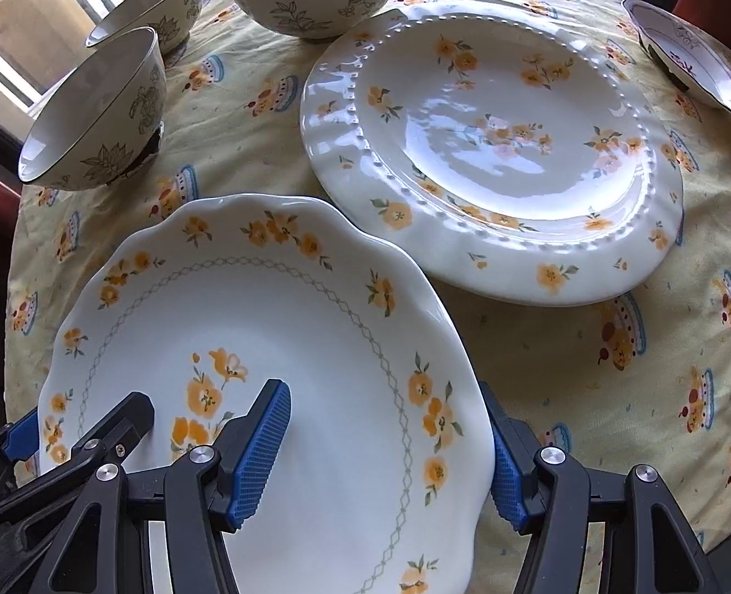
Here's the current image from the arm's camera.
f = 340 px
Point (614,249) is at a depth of 4.4in.
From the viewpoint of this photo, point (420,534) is 3.6in away.
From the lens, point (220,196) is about 6.8in away.
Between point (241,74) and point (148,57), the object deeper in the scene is point (241,74).
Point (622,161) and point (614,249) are 2.8in apart.
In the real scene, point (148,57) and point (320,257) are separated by 6.1in, point to point.
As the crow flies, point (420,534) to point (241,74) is 11.4in.
